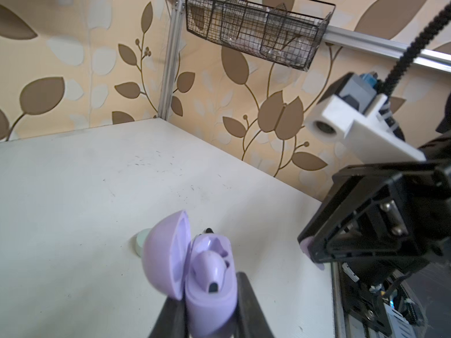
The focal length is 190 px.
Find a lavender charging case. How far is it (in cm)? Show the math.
Position in the image: (188, 269)
Endpoints: (159, 222), (232, 316)
Span in pixels = √((232 - 159)² + (316 - 222)²) = 119 px
Real span ≈ 4.5 cm
Depth = focal length × real span / span in pixels = 190 × 4.5 / 119 = 7.2 cm
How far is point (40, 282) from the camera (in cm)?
23.2
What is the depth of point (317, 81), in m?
0.588
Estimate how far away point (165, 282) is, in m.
0.071
